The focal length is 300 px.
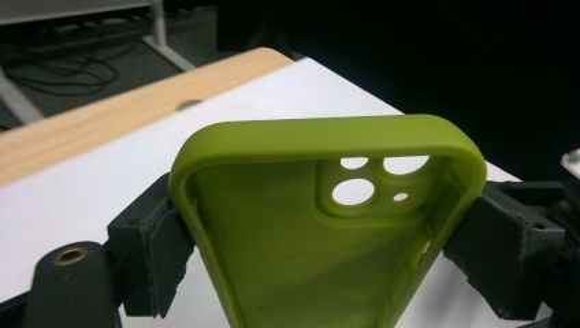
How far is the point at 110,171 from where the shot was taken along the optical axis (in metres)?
0.299

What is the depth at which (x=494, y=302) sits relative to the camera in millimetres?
72

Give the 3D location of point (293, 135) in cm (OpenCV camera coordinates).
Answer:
(0.1, -0.6, 6.8)

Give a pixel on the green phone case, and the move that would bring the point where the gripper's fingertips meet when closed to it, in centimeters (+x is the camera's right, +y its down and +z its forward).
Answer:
(322, 226), offset (-0.1, 1.2, -2.4)

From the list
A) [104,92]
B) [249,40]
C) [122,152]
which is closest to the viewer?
[122,152]

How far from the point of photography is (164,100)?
1.392 ft

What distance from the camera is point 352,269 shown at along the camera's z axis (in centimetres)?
10.6

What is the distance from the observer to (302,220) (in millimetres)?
87

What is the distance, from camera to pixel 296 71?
514mm

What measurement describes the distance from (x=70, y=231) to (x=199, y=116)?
191 millimetres

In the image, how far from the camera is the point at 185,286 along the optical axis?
239 mm

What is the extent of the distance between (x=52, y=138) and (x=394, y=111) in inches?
18.97

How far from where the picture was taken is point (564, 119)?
69.3 cm

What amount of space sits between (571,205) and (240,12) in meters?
1.534

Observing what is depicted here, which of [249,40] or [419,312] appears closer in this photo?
[419,312]

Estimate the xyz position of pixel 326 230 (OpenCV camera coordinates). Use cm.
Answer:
(1.1, 2.0, 9.0)

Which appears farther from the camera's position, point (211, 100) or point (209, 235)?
point (211, 100)

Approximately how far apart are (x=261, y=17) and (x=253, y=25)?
0.058 m
